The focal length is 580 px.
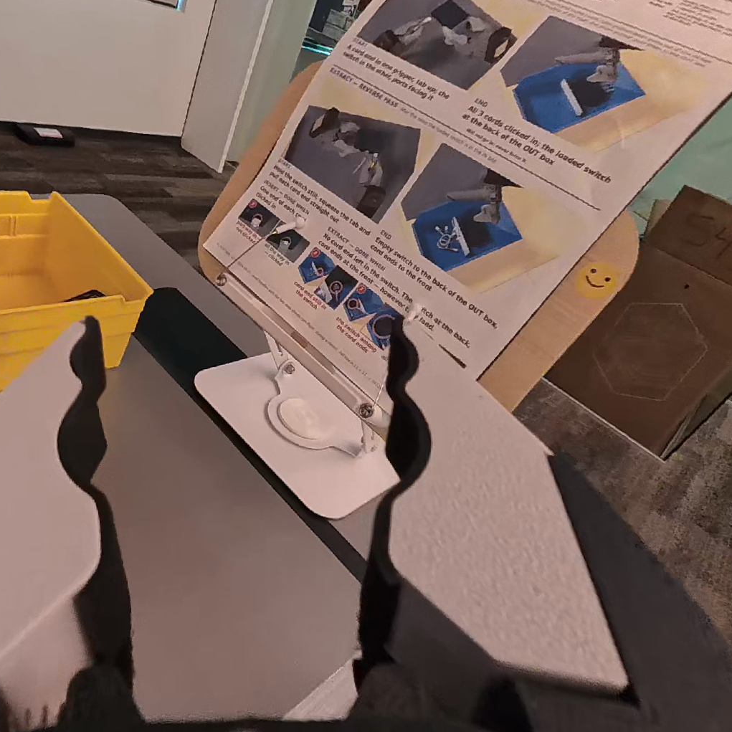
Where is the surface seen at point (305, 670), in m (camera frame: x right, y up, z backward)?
(-0.051, -0.221, -0.419)

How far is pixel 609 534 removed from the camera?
8.6cm

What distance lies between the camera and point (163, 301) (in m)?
0.715

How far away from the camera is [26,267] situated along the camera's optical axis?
0.616m

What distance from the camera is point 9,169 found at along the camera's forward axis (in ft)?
7.745

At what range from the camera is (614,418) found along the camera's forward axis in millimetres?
2797

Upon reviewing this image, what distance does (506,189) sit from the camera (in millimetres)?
457

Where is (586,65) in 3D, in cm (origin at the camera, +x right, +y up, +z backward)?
(14.8, 21.7, -45.7)

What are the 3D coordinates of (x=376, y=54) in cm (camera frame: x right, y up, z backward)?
(0.0, 26.8, -50.6)

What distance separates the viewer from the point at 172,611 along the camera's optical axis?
0.402 meters

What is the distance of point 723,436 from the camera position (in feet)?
10.850

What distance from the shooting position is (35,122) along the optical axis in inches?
109.33
